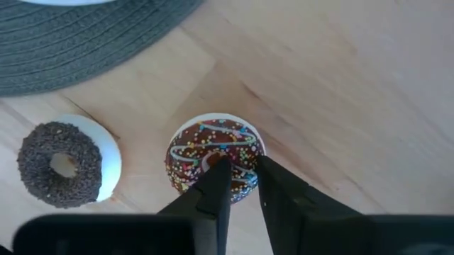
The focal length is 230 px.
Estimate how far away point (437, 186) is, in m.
0.128
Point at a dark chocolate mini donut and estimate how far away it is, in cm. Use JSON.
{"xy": [61, 164], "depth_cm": 11.6}
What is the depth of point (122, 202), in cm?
14.2
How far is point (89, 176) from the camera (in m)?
0.115
